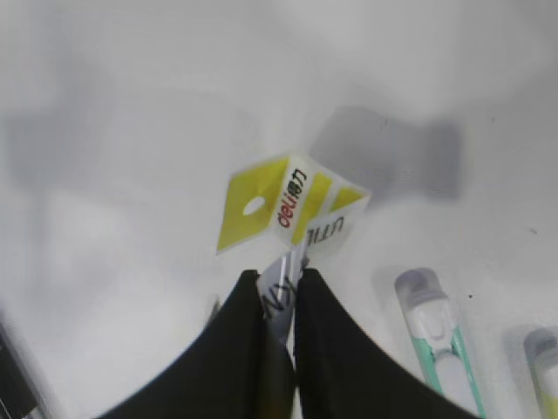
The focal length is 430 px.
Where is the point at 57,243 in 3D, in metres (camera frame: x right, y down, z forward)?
(-0.081, 0.018, 0.156)

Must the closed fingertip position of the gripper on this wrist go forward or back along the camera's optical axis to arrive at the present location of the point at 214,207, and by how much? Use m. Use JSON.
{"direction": "forward", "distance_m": 0.030}

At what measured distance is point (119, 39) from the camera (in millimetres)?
145

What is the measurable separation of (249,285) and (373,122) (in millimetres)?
71

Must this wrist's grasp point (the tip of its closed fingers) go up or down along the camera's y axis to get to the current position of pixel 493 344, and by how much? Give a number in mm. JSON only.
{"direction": "down", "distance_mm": 28}

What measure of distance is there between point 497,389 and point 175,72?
159 mm

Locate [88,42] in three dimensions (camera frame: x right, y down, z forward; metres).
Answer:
(-0.065, -0.051, 0.145)

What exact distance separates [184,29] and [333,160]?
6.6 centimetres

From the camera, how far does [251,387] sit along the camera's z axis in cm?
7.8

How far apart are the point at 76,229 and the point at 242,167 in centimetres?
6.5

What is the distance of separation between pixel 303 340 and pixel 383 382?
32 millimetres

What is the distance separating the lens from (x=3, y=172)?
0.154 m

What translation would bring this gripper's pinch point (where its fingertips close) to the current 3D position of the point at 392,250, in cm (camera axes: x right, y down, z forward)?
(4.0, -0.6, 2.9)

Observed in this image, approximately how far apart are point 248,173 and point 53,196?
71mm

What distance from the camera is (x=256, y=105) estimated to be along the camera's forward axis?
14.5cm

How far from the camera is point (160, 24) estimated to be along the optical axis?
0.470 feet

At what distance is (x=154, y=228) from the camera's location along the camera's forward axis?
15.4cm

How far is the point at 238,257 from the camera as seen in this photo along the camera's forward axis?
15.3 centimetres

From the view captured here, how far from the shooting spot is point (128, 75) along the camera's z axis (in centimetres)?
14.6

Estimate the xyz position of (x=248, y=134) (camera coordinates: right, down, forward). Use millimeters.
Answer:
(-11, -20, 147)

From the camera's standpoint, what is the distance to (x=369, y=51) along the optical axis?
0.462ft

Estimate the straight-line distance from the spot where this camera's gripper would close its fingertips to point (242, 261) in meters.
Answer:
0.035
